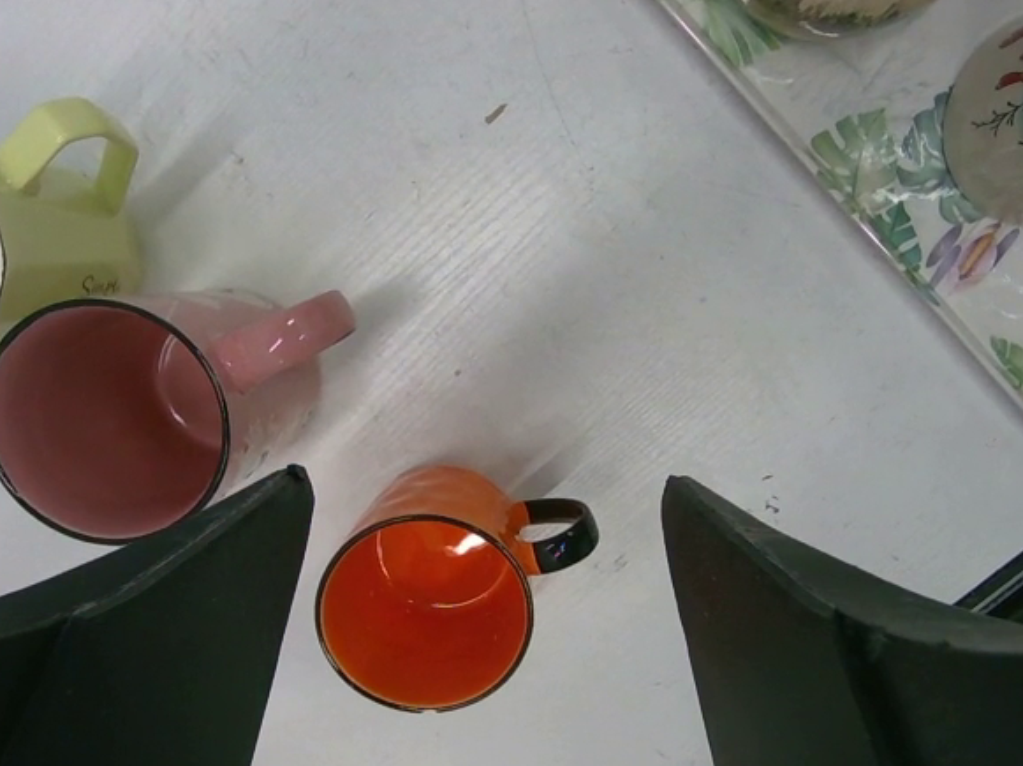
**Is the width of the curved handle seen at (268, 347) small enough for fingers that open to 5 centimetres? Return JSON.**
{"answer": true}

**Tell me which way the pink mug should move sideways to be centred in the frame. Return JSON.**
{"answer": "right"}

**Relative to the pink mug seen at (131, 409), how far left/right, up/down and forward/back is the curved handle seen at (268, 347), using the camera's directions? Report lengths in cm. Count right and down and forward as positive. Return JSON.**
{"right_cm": 8.2, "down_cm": -2.1, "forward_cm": -6.2}

